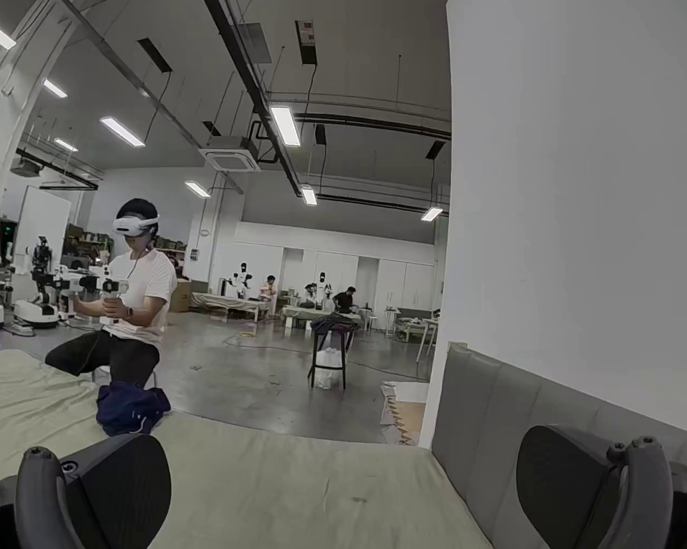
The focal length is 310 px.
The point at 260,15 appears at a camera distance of 391.3 cm.
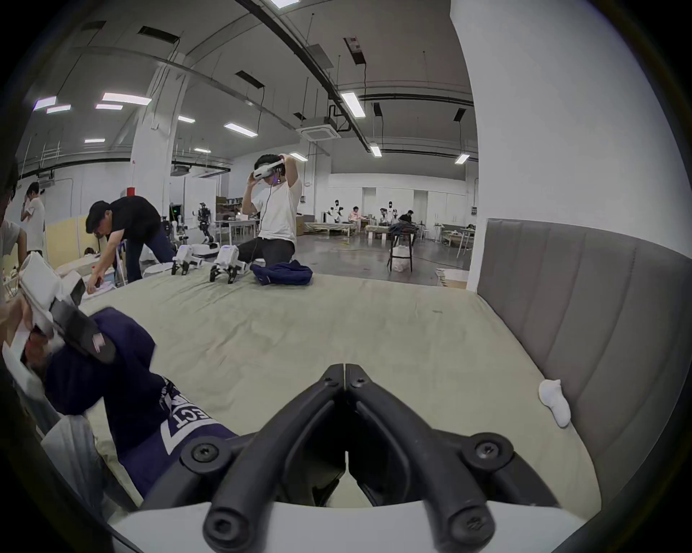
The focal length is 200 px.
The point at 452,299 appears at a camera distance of 82.9 cm.
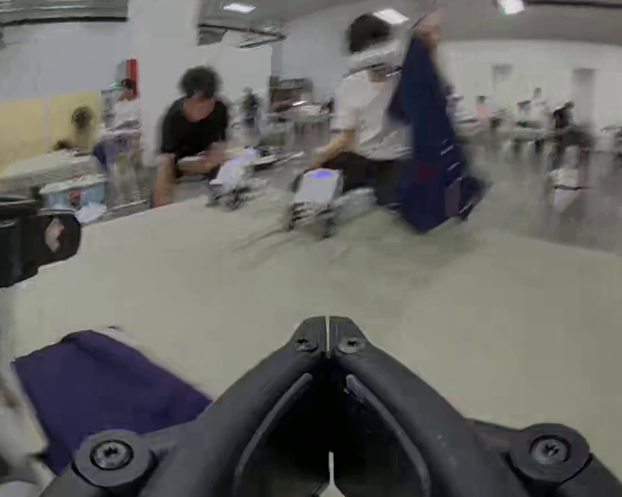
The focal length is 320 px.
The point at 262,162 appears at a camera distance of 417.0 cm.
